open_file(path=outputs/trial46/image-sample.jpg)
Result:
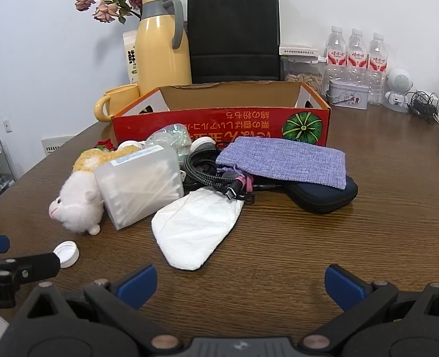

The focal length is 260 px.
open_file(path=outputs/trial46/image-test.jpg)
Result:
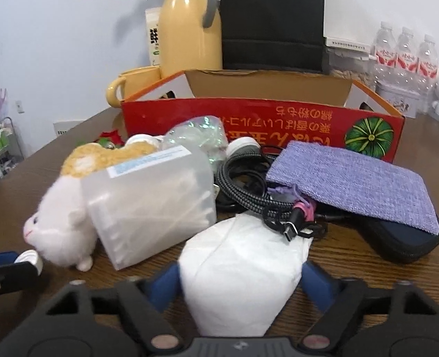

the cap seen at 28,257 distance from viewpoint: 14.7 centimetres
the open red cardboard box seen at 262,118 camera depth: 26.1 centimetres
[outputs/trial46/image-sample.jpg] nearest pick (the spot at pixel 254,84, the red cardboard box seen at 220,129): the red cardboard box seen at 220,129
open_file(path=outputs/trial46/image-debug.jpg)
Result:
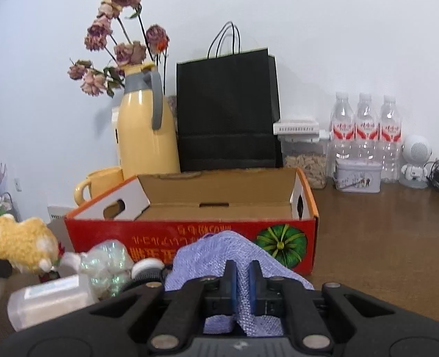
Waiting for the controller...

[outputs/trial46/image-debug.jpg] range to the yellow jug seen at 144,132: 53.4 centimetres
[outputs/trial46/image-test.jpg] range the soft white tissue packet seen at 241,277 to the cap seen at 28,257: 15.7 centimetres
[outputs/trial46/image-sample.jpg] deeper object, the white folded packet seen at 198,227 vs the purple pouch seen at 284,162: the purple pouch
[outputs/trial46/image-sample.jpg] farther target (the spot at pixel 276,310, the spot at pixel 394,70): the spot at pixel 394,70
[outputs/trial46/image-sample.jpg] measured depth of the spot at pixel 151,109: 50.6 centimetres
